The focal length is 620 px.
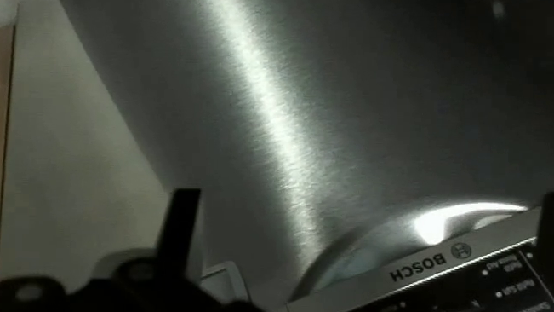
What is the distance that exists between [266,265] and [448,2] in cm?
34.3

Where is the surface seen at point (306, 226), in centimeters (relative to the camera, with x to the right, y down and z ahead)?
(2.1, 4.9, 44.1)

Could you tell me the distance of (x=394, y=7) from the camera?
2.067 ft

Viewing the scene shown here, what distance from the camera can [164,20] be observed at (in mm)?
720

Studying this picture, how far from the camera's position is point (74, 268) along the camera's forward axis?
1.505 feet

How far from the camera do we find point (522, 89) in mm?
498

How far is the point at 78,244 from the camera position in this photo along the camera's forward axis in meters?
0.478

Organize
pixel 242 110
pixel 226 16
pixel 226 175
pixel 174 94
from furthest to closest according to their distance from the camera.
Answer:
pixel 226 16
pixel 174 94
pixel 242 110
pixel 226 175

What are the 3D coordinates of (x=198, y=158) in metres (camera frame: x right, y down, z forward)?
(-0.066, 0.002, 0.521)

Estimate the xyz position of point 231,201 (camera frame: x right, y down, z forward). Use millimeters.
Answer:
(-35, 35, 474)

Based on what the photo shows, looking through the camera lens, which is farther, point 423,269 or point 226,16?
point 226,16

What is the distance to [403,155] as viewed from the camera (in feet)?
1.547

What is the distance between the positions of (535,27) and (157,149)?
0.347m

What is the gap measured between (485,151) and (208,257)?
0.212 m

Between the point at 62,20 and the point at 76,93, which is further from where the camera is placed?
the point at 62,20

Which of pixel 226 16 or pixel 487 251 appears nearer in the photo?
pixel 487 251

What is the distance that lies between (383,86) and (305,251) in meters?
0.183

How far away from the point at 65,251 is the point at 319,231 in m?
0.197

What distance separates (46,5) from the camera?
83.2 centimetres

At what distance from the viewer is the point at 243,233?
448mm

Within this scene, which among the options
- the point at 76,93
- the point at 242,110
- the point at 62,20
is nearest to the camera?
the point at 242,110

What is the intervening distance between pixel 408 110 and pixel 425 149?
0.160 ft

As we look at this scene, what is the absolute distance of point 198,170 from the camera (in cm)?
51.0
